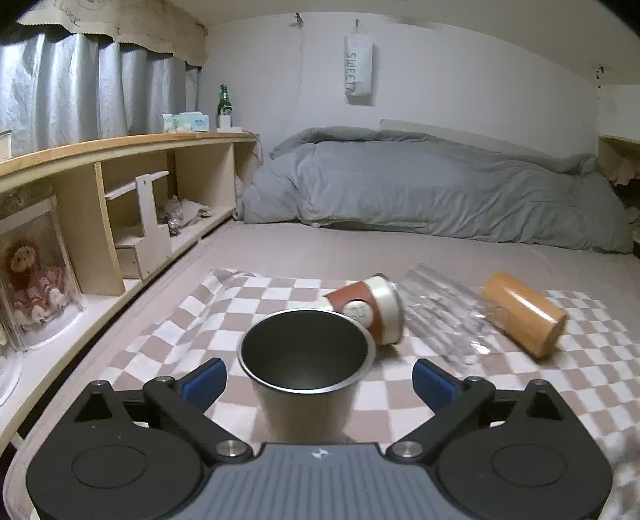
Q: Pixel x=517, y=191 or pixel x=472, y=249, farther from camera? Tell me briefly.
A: Pixel x=517, y=191, by depth.
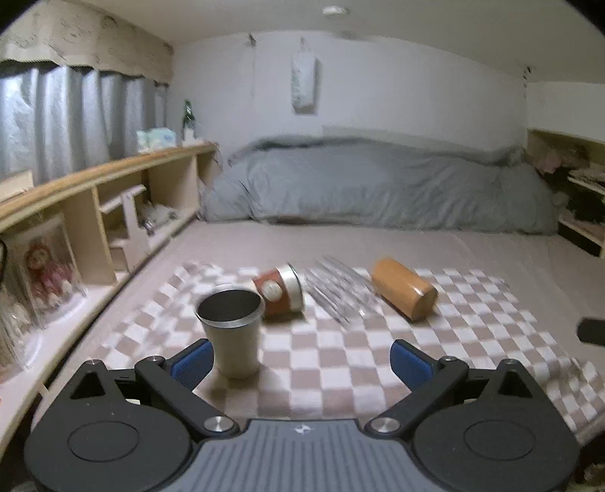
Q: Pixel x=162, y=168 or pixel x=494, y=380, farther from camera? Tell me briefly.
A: Pixel x=162, y=168, by depth.
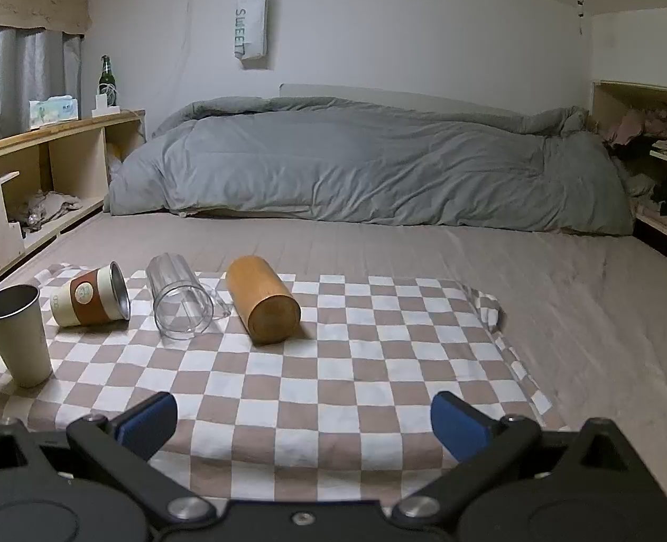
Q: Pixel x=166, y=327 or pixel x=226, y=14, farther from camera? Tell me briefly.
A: Pixel x=226, y=14, by depth.
